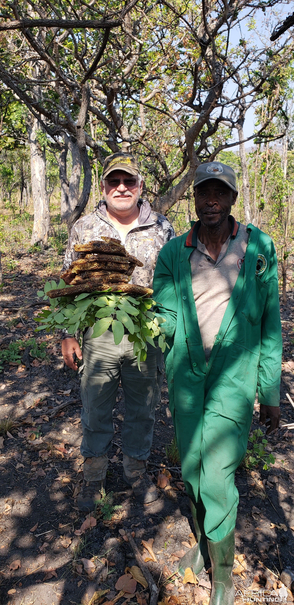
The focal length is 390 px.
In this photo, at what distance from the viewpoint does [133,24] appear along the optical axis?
21.7 feet

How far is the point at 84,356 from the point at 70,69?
6690mm

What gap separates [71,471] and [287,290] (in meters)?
6.55

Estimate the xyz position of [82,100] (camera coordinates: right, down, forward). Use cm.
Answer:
(-86, -268, 519)

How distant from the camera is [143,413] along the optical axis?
2.77m

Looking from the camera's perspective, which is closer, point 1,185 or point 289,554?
point 289,554

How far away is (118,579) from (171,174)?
7927 millimetres

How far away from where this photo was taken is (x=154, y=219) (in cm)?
282

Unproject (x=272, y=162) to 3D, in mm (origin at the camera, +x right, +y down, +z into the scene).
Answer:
(2757, -3080, 8570)

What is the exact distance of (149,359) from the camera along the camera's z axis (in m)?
2.64

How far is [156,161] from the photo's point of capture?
10164mm

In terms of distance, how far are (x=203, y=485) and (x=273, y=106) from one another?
718 cm

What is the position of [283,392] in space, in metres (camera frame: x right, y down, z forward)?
(1.57, 1.03, 4.51)

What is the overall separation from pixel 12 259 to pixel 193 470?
28.3 feet

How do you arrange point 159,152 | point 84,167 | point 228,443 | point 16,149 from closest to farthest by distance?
point 228,443
point 84,167
point 159,152
point 16,149

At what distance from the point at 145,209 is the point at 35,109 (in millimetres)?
5690

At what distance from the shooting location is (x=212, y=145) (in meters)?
9.83

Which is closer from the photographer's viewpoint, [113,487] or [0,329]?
[113,487]

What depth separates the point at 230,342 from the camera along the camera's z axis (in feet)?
6.63

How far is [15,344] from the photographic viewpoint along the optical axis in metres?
5.09

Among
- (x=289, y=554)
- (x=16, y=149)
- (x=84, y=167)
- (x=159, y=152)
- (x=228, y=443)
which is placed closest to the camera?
(x=228, y=443)

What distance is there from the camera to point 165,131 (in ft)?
34.0

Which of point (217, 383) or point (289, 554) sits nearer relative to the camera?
point (217, 383)
